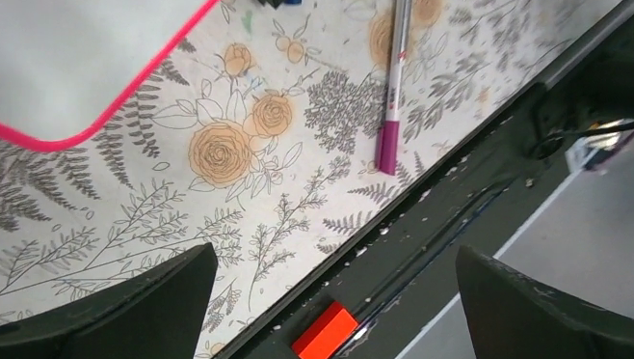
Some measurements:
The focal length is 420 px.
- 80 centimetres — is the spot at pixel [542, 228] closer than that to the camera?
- Yes
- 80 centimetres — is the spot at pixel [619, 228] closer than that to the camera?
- Yes
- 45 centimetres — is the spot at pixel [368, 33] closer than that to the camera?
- Yes
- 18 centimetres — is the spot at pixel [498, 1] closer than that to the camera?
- No
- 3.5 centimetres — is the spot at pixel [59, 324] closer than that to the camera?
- No
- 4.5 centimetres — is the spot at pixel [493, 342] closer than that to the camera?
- No
